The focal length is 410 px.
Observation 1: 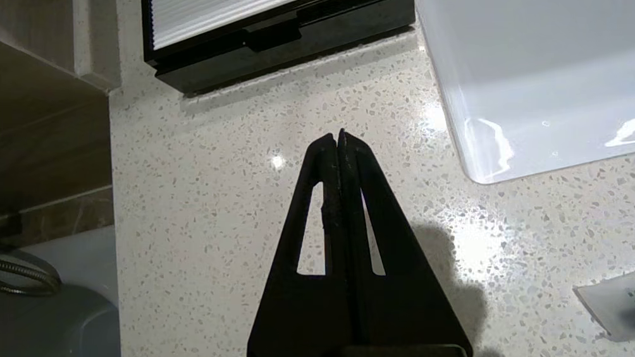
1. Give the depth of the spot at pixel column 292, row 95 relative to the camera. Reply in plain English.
The camera is 35.8 cm from the spot at pixel column 292, row 95.
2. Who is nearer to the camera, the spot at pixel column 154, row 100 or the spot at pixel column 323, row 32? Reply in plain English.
The spot at pixel column 323, row 32, it seems.
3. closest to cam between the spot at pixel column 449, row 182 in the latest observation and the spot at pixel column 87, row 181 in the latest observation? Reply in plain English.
It's the spot at pixel column 449, row 182 in the latest observation.
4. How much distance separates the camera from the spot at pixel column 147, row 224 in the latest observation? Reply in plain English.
It's roughly 37.1 cm from the lens.
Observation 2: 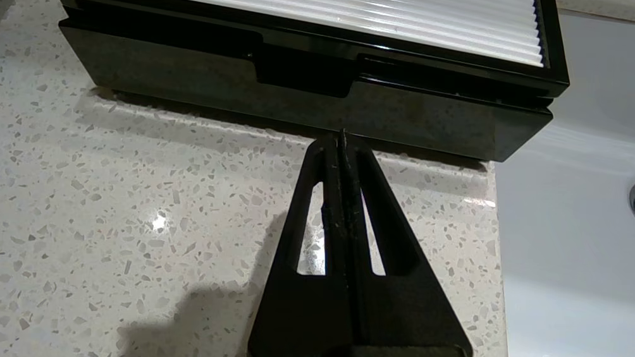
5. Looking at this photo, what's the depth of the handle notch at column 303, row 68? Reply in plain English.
Estimated at 17.7 cm.
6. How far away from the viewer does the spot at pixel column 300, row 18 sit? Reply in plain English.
Its depth is about 16.8 cm.
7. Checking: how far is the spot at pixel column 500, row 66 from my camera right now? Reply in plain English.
Maybe 16.8 cm.
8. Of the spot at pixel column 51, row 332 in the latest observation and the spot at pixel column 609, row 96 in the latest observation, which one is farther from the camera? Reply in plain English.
The spot at pixel column 609, row 96 in the latest observation is the farther one.
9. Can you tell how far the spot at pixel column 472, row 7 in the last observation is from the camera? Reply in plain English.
I'd say 18.3 cm.
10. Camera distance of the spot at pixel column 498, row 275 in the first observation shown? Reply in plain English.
It's roughly 28.6 cm from the lens.
